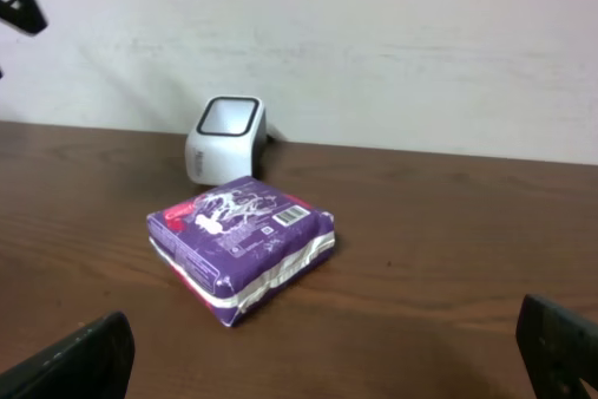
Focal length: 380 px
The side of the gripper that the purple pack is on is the left.
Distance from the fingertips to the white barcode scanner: 40.1 cm.
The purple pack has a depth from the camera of 30.9 cm.
